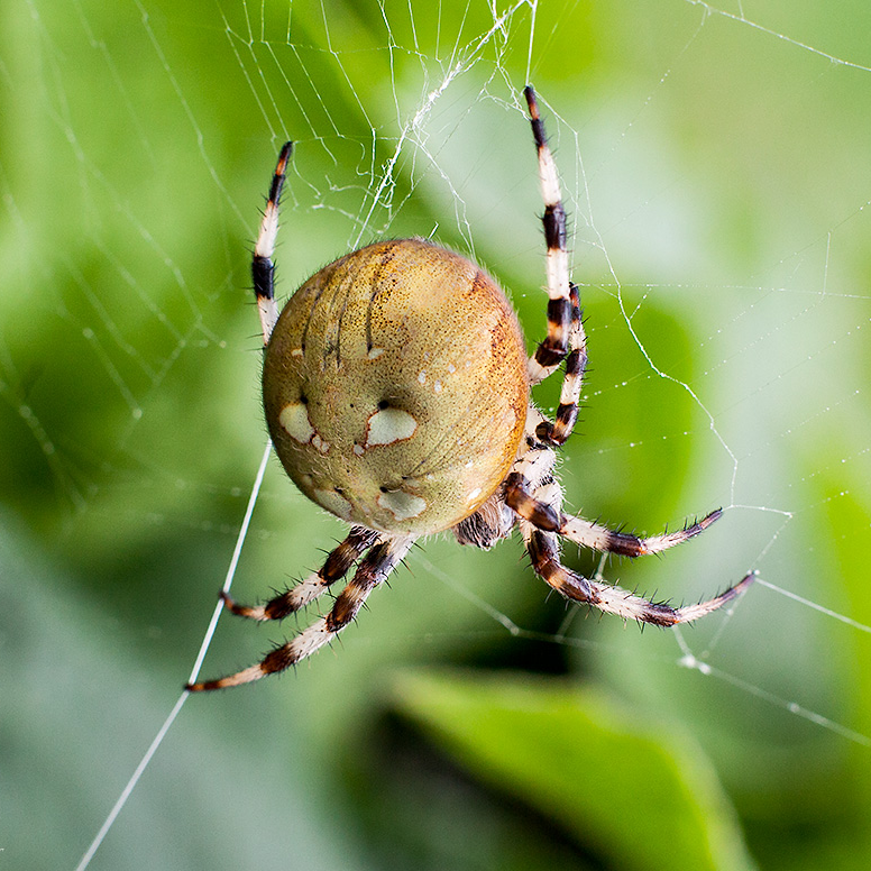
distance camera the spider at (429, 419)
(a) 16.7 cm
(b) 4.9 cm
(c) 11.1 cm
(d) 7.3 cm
b
